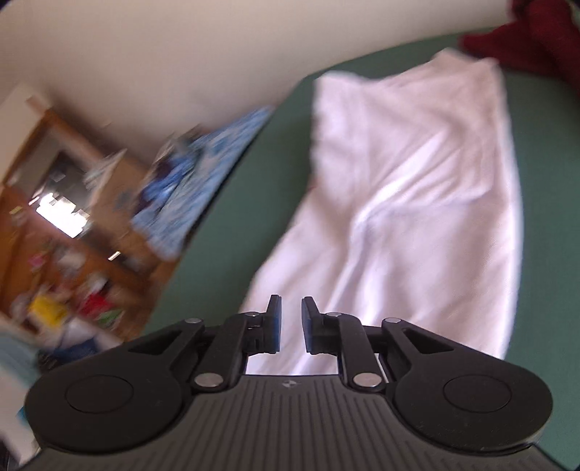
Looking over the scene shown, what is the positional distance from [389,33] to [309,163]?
1.093 ft

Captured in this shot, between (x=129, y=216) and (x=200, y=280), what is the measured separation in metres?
0.898

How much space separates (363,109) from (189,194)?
1.592ft

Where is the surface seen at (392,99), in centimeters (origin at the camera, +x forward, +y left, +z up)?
(25.1, -10.8, 15.1)

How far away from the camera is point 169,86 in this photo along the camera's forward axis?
31.02 inches

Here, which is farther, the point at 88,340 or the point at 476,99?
the point at 88,340

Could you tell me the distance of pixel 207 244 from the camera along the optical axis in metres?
0.385

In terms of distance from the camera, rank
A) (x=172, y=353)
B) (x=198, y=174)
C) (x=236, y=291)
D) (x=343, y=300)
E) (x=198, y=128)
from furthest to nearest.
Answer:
(x=198, y=128) > (x=198, y=174) > (x=236, y=291) > (x=343, y=300) > (x=172, y=353)

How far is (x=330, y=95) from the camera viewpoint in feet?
0.959

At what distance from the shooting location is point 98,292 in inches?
55.76

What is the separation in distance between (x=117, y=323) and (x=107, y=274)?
0.414 meters

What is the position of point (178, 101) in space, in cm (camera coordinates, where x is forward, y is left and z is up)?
(86.0, 42.9, 52.0)

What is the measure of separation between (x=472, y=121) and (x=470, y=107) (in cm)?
2.2

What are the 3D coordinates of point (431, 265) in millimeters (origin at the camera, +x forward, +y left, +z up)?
(179, -101, -19)

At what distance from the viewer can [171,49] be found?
611 mm

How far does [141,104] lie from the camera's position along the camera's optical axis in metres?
0.957

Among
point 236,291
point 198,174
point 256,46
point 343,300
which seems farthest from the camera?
point 198,174

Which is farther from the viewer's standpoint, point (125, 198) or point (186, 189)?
point (125, 198)

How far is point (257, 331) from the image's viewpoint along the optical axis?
9.9 cm

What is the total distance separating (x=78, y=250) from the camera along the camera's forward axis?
1.428m

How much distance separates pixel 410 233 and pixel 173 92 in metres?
0.964

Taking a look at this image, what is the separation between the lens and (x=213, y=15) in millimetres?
469

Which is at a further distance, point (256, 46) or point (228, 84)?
point (228, 84)
